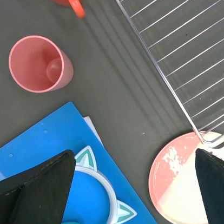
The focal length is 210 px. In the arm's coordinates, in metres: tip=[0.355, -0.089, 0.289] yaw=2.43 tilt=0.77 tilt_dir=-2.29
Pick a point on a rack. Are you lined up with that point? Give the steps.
Rack: at (216, 62)
Going straight down, the gripper lands at: (133, 122)
Gap right in the picture ~ 0.158 m
Gap up in the picture ~ 0.117 m
Picture right, in the arm's axes = (cos(yaw), sin(yaw)) = (cos(2.43), sin(2.43)) = (-0.757, 0.653)
Picture up, in the arm's axes = (-sin(yaw), cos(yaw)) = (-0.653, -0.757)
Move = gap right * picture right + gap up * picture up = 0.158 * (-0.757, 0.653) + 0.117 * (-0.653, -0.757) = (-0.196, 0.015) m
Target = tip + move = (0.355, -0.089) + (-0.196, 0.015) = (0.159, -0.074) m
Distance to move = sqrt((-0.196)**2 + 0.015**2) = 0.197 m
Lined up (within 0.02 m)? 0.197 >= 0.02, so no
